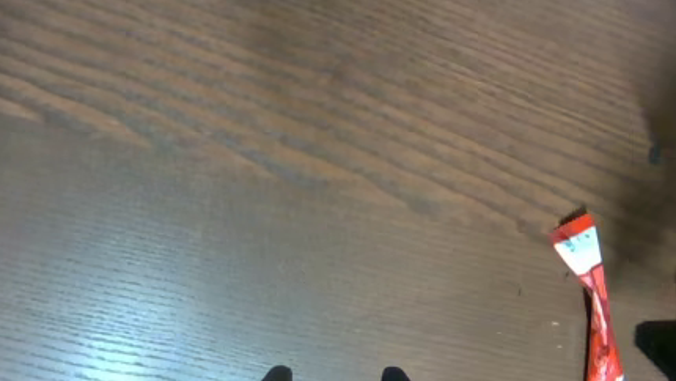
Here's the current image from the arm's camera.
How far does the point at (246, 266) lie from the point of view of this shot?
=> approximately 310 millimeters
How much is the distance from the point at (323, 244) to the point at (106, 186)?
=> approximately 132 millimeters
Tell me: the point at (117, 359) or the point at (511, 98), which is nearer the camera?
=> the point at (117, 359)
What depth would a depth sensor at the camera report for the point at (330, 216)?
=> approximately 320 millimeters
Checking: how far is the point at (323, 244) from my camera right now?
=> approximately 320 millimeters
